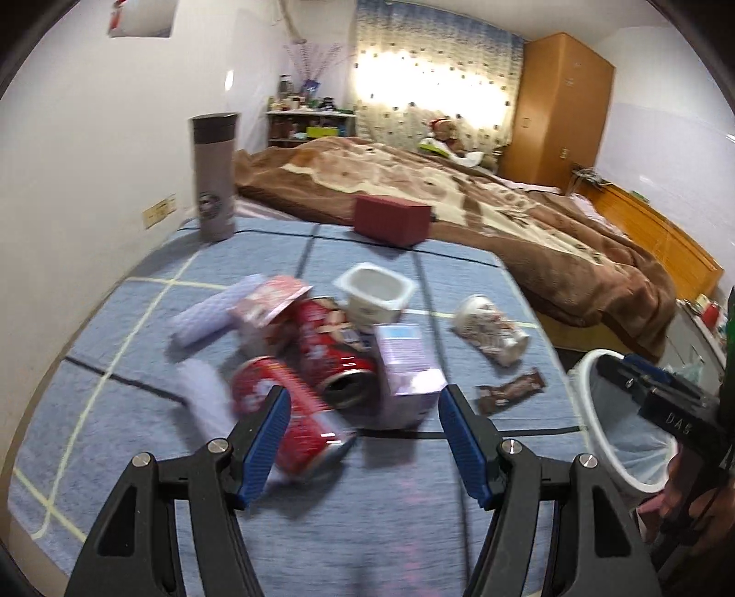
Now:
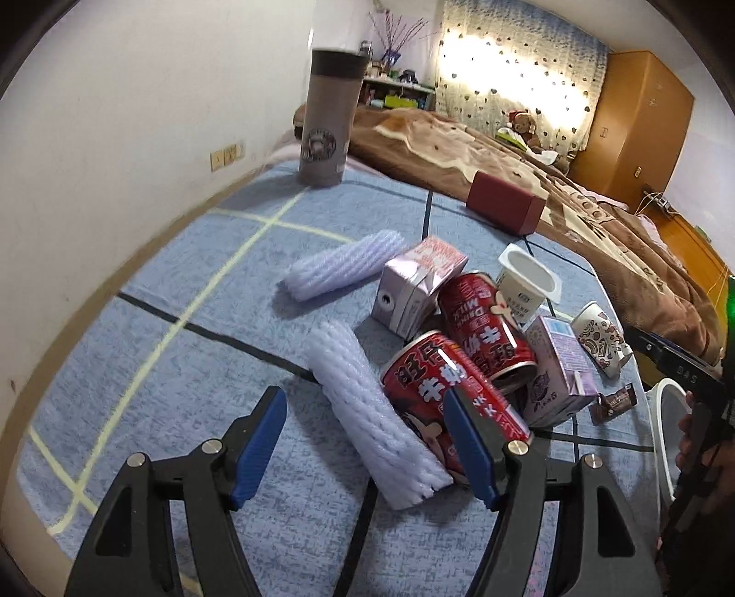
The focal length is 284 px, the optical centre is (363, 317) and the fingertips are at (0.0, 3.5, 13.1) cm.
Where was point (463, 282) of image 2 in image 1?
[300, 309]
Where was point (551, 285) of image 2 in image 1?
[398, 294]
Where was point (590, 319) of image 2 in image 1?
[471, 313]
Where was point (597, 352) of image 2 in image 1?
[486, 343]
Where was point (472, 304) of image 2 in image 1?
[305, 328]
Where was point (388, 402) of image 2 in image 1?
[230, 416]
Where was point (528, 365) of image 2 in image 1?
[358, 373]
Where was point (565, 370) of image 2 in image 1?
[393, 373]
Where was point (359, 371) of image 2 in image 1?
[208, 395]
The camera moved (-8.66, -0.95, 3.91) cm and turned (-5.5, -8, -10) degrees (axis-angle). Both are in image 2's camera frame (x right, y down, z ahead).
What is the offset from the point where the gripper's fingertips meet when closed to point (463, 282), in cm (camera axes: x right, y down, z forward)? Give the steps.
Same point in image 1: (300, 309)
Lens distortion: small
Corrected for the turn = (300, 309) rotated by (5.5, 8, 10) degrees = (345, 275)
Parallax in x = 345 - 463 = -118 px
Pixels from centre = 345 - 363 = -18 px
Depth = (focal length * move right - pixels from centre * move ahead) / parallax = (284 * (-8.66) - (-18) * 3.91) / (-118) = (-2459.44 - (-70.38)) / (-118) = -2389.06 / (-118) = 20.2 cm
Right of the camera ~ 7.5 cm
Down from the camera ~ -2.7 cm
Offset = (right, down, depth) - fingertips = (7.5, -2.7, 20.2) - (0.0, 3.5, 13.1) = (7.5, -6.2, 7.1) cm
Between the fingers? no
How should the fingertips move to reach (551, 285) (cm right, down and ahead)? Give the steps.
Same point in image 1: (398, 294)
Lens distortion: too large to triangulate
Depth ~ 20.1 cm
Right of the camera ~ 15.8 cm
Down from the camera ~ -2.7 cm
Offset = (right, down, depth) - fingertips = (15.8, -2.7, 20.1) - (0.0, 3.5, 13.1) = (15.8, -6.2, 7.0) cm
Between the fingers? no
